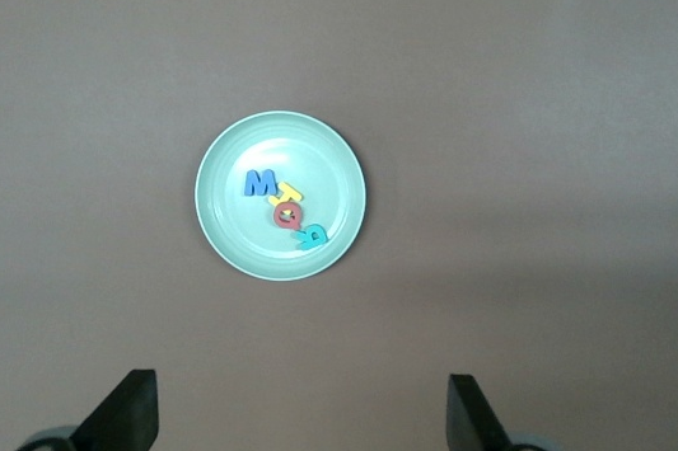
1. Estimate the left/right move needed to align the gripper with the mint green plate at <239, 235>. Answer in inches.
I'd say 4.2 in to the left.
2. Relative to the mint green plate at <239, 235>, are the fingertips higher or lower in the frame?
The fingertips are lower in the frame.
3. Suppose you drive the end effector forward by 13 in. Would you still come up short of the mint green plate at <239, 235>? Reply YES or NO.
YES.
